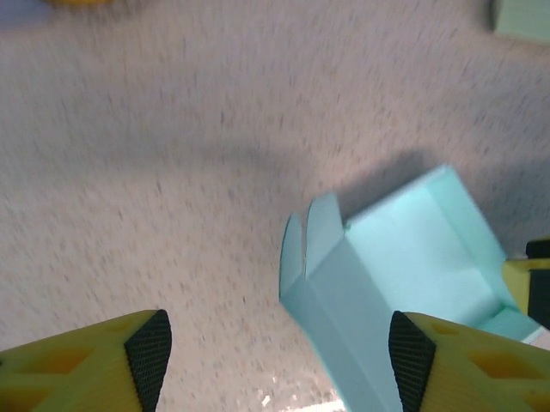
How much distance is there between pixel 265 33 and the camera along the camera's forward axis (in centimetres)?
32.6

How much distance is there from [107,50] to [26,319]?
247 millimetres

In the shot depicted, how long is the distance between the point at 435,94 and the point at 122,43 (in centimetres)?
30.8

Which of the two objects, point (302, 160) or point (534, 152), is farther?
point (534, 152)

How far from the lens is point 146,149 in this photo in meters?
0.301

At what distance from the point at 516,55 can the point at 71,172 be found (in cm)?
45.4

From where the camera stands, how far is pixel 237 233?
29.7 centimetres

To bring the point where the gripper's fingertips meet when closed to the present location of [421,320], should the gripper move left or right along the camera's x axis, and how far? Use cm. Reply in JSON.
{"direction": "right", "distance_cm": 3.5}

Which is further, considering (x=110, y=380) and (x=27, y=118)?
(x=27, y=118)

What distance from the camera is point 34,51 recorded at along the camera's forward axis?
11.97 inches

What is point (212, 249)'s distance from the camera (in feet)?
0.962

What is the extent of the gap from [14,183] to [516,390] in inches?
14.03

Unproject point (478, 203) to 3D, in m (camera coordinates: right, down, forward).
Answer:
(0.196, -0.002, 0.320)

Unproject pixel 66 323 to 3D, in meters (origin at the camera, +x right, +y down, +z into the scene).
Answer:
(-0.173, 0.098, 0.274)

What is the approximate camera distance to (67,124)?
0.298m

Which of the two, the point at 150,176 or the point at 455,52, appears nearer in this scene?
the point at 150,176

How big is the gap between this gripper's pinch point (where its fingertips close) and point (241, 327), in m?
0.207

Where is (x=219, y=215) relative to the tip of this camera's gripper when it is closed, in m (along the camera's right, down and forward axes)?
(-0.050, -0.026, 0.205)

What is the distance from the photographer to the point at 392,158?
0.319 meters

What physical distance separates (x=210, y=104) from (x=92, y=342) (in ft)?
0.892

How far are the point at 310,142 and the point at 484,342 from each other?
0.260 meters

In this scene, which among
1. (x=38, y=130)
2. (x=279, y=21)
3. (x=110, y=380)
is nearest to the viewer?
(x=110, y=380)

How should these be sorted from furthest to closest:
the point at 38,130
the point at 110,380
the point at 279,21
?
the point at 279,21, the point at 38,130, the point at 110,380

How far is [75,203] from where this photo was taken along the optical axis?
289 millimetres

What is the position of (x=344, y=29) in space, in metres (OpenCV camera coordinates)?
(0.070, -0.177, 0.334)

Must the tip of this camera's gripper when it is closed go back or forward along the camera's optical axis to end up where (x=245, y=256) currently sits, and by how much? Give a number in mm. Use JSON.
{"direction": "forward", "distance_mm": 202}

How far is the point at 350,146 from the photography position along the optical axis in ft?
1.041
